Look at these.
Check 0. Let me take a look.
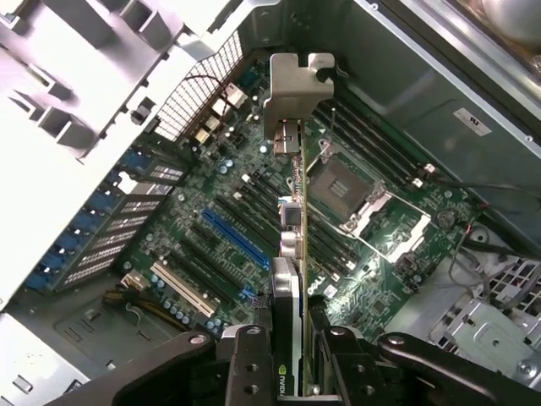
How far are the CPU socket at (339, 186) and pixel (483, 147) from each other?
Roughly 14.1cm in a straight line.
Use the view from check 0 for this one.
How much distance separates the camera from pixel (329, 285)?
About 37.6cm from the camera.
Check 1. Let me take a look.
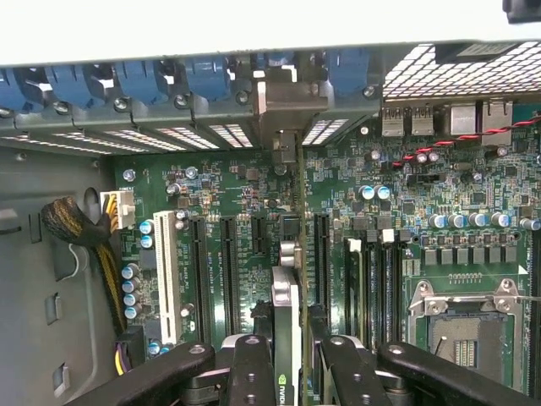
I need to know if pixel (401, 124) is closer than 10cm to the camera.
no
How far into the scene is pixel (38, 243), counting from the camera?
Approximately 15.9cm.
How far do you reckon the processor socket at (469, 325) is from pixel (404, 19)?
About 22.1cm apart.
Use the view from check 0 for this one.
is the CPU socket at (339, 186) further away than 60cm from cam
no
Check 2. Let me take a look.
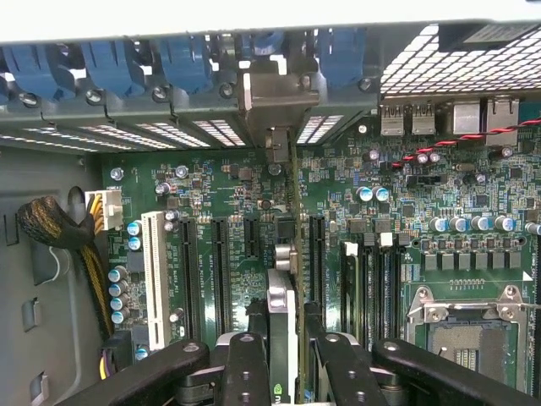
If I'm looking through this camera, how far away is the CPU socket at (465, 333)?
Somewhere near 21.1cm.
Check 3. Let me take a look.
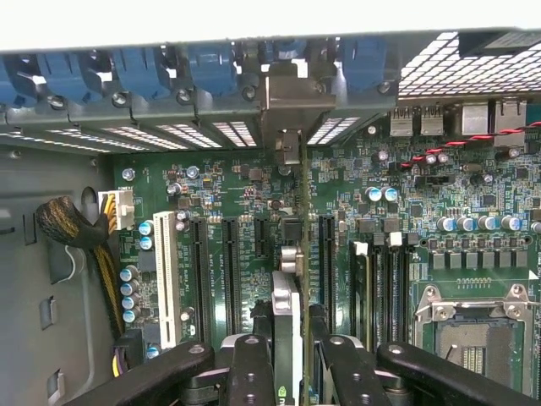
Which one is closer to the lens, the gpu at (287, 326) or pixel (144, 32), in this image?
pixel (144, 32)
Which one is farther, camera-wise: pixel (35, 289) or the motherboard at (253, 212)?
The motherboard at (253, 212), it's more distant.
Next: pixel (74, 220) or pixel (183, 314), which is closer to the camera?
Should be pixel (74, 220).
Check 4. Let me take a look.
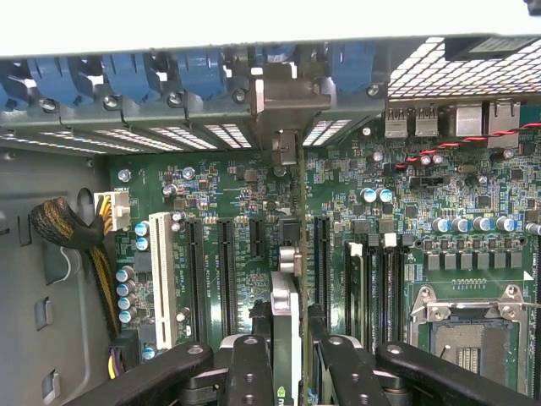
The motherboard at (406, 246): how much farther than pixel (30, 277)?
Close to 4.6cm.
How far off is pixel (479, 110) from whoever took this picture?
Roughly 17.9cm.
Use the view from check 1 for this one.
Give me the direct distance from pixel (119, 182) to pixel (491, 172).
approx 24.5cm
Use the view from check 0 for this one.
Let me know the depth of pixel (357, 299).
Somewhere near 37.6cm.
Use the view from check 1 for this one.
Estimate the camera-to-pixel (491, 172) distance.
Pixel (491, 172) sits about 21.5cm away.
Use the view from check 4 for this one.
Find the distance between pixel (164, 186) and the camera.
Looks like 21.4cm.
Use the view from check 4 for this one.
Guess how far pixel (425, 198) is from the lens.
Roughly 21.1cm from the viewpoint.
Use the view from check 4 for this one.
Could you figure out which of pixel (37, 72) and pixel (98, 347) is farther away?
Pixel (98, 347) is more distant.
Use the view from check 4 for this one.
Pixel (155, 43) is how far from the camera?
Pixel (155, 43) sits about 6.2cm away.
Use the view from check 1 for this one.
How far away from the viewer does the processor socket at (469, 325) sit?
Roughly 22.0cm.
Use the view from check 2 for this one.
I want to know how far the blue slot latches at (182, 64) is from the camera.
Looks like 8.6cm.
